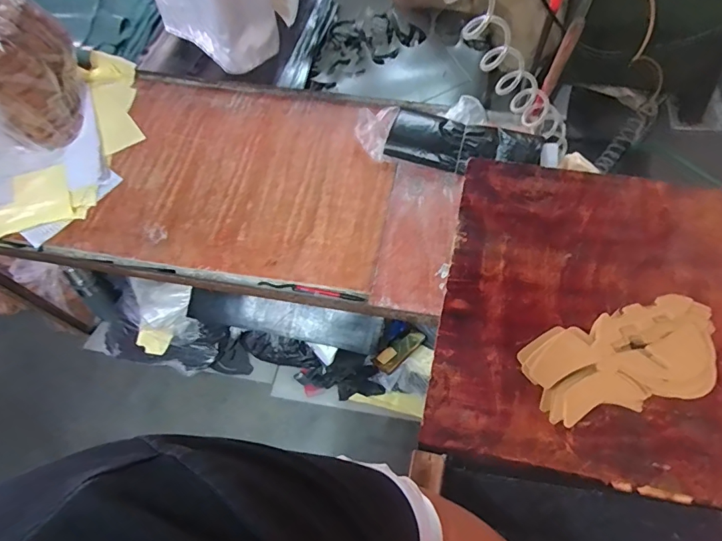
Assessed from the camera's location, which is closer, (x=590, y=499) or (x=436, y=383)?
(x=590, y=499)

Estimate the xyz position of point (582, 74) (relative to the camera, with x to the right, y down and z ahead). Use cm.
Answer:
(86.4, -75.5, 176.4)

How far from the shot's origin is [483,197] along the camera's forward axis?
2.097 feet

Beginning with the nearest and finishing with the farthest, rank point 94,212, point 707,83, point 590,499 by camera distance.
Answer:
point 590,499, point 94,212, point 707,83

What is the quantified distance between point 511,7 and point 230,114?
58.45 inches

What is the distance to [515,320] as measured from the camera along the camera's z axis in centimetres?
54.7

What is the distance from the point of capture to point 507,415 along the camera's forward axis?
49.1 centimetres

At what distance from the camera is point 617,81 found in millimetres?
1717

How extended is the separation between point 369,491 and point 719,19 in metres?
1.81

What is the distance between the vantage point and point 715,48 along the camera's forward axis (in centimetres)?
150.0

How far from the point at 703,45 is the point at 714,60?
0.10 meters

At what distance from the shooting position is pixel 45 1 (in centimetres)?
172.6

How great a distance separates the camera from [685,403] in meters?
0.47

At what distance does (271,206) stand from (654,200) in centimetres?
66.2

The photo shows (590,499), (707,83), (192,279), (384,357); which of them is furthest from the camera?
(707,83)

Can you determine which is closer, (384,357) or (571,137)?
(384,357)

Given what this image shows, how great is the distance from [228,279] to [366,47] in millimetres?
1329

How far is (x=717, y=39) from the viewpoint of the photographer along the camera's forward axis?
57.67 inches

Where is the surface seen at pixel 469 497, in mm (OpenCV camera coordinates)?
(113, 236, 445)

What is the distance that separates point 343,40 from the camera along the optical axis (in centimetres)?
186.7

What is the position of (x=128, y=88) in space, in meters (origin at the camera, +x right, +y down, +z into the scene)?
(-0.535, -0.417, 1.108)

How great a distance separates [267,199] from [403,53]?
3.815 feet

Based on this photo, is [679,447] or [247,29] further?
[247,29]
